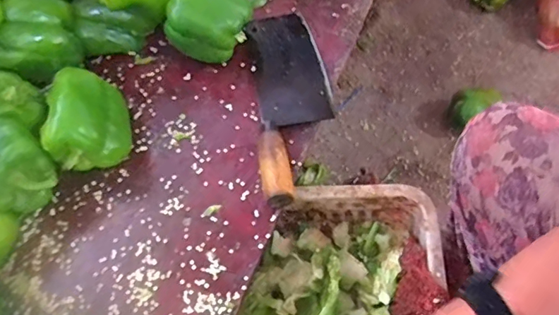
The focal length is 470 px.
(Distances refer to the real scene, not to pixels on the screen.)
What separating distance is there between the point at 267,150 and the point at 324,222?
15.3 centimetres

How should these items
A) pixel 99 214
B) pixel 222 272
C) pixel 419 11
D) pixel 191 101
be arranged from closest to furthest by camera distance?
pixel 222 272 < pixel 99 214 < pixel 191 101 < pixel 419 11

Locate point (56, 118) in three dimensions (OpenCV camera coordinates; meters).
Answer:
(-0.224, -0.039, 0.524)

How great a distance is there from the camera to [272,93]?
603mm

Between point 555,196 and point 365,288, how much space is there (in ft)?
0.89

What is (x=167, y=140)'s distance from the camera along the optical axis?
0.59 metres

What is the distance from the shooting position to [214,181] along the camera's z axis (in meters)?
0.56

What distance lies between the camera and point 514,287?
299 mm

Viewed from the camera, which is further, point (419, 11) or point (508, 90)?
point (419, 11)

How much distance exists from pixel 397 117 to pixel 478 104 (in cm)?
16.5

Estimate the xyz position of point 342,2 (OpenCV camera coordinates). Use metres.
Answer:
(0.090, -0.215, 0.665)

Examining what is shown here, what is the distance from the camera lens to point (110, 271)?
1.713 ft

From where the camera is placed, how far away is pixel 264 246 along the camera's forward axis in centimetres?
51.0

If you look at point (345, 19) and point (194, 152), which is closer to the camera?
point (194, 152)

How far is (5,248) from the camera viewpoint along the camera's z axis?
1.705 feet

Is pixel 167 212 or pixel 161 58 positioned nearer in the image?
pixel 167 212

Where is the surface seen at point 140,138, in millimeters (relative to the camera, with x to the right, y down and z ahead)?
(-163, -22, 598)

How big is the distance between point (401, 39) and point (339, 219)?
588 millimetres

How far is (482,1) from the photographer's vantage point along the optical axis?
1.04 m

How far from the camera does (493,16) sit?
1033 mm

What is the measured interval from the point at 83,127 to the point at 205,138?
128 mm

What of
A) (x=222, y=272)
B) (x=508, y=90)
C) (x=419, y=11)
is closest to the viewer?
(x=222, y=272)

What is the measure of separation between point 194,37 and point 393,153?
18.07 inches
